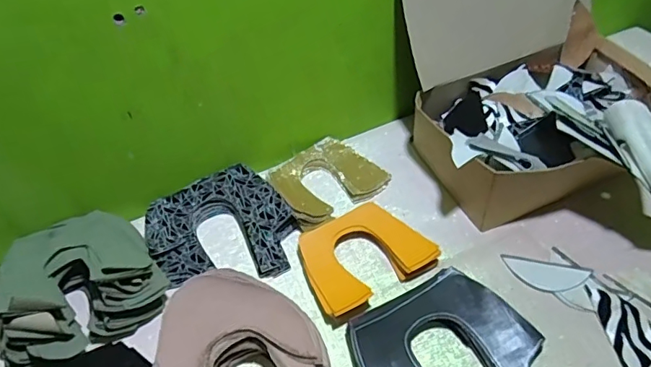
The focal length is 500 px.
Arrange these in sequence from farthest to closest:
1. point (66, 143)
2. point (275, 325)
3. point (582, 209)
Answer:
point (582, 209) → point (66, 143) → point (275, 325)

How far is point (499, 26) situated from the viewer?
2.391ft

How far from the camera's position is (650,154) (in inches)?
22.52

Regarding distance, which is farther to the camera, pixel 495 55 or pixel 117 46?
pixel 495 55

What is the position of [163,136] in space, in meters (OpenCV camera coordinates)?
(-0.216, -0.063, 0.670)

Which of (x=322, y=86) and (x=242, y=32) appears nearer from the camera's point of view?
(x=242, y=32)

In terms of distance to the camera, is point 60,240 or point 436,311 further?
point 60,240

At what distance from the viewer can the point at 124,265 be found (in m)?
0.591

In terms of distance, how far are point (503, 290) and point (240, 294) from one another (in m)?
0.313

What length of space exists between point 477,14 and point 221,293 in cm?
51.5

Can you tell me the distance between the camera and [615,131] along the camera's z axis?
2.072 ft

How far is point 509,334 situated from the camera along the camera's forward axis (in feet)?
1.771

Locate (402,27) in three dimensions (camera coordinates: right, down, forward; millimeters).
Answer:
(106, -214, 690)

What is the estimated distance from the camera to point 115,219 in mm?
653

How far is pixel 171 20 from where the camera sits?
1.900ft

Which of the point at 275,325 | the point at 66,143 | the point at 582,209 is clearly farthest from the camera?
the point at 582,209

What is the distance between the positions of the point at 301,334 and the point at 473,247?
257mm

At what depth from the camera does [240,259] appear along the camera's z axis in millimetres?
671

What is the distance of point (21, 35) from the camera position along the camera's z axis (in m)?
0.517

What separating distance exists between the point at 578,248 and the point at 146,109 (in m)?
0.571

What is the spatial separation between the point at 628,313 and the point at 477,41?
0.406 m

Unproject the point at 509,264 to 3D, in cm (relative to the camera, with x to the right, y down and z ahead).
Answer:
(23.1, 10.1, 63.0)

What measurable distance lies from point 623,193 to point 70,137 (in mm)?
723
